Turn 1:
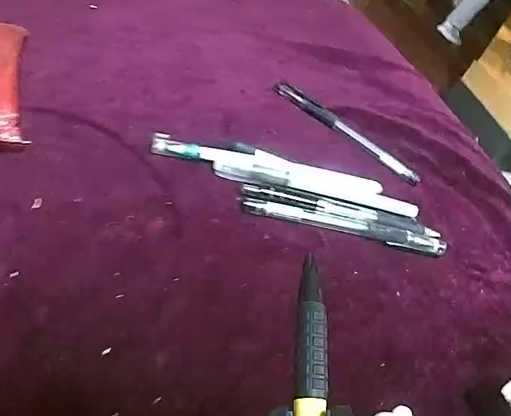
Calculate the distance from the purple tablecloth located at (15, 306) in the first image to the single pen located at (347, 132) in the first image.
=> The single pen located at (347, 132) in the first image lies at a distance from the purple tablecloth located at (15, 306) in the first image of about 28.5 centimetres.
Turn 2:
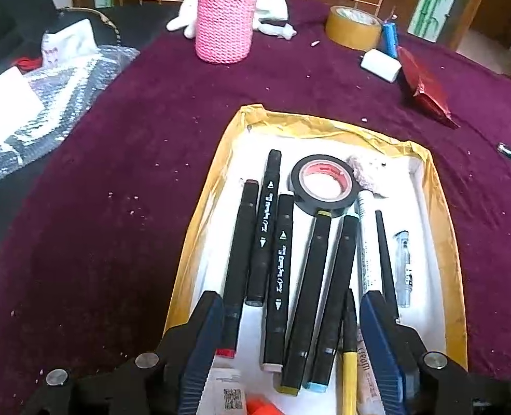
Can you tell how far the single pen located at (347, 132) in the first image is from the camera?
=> In camera coordinates, the single pen located at (347, 132) in the first image has a depth of 38.2 centimetres.
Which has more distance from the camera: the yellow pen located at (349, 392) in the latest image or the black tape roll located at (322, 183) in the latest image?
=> Checking the black tape roll located at (322, 183) in the latest image against the yellow pen located at (349, 392) in the latest image, the farther from the camera turns out to be the black tape roll.
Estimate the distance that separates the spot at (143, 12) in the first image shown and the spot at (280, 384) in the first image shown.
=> Taking depth into account, the spot at (143, 12) in the first image shown and the spot at (280, 384) in the first image shown are 39.6 centimetres apart.
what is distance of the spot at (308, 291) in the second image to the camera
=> Measured from the camera, the spot at (308, 291) in the second image is 21.1 centimetres away.
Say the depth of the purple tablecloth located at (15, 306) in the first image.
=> The depth of the purple tablecloth located at (15, 306) in the first image is 20.4 centimetres.
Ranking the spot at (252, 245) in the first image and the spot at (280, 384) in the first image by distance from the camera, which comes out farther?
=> Comparing how far the spot at (252, 245) in the first image and the spot at (280, 384) in the first image are from the camera, the farther is the spot at (252, 245) in the first image.
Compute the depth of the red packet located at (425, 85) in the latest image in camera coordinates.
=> The red packet located at (425, 85) in the latest image lies at roughly 38.2 centimetres from the camera.
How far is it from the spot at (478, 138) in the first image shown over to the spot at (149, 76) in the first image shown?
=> The straight-line distance between the spot at (478, 138) in the first image shown and the spot at (149, 76) in the first image shown is 202.2 centimetres.
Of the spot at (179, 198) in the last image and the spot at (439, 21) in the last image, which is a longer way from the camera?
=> In terms of distance to the camera, between the spot at (179, 198) in the last image and the spot at (439, 21) in the last image the larger belongs to the spot at (439, 21) in the last image.
